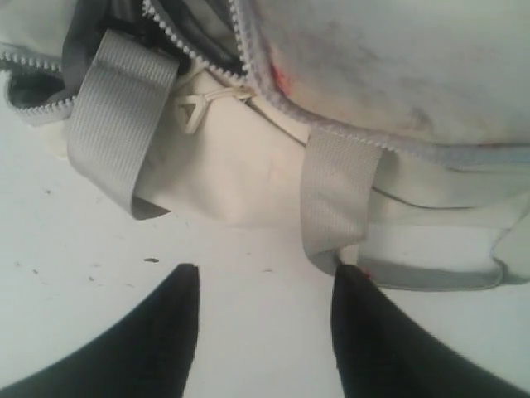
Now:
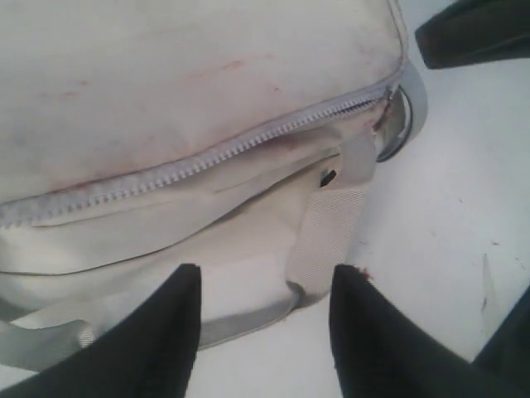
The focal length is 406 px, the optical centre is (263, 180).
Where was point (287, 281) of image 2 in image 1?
[493, 257]
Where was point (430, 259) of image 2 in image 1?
out of view
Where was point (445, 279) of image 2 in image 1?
out of view
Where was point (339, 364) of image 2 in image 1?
on the gripper
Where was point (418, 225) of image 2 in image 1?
out of view
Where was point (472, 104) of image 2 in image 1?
out of view
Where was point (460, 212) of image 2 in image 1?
out of view
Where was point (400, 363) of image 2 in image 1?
on the gripper
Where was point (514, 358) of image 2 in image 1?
out of view
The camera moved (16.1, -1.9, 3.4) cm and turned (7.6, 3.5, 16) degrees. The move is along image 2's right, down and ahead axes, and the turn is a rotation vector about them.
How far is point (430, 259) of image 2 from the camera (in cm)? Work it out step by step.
In image 1: out of view, so can't triangulate
Estimated depth: about 34.6 cm
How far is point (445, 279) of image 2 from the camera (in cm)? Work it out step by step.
In image 1: out of view, so can't triangulate
Estimated depth: about 34.5 cm
